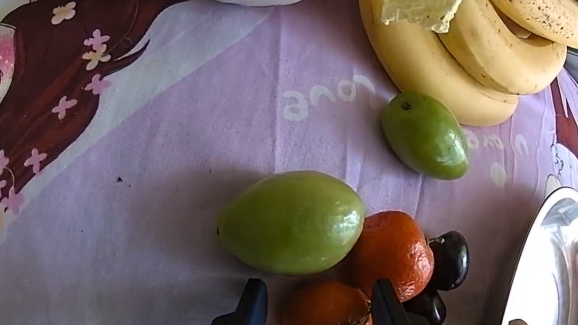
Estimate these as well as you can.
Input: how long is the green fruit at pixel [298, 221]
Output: 5.3 centimetres
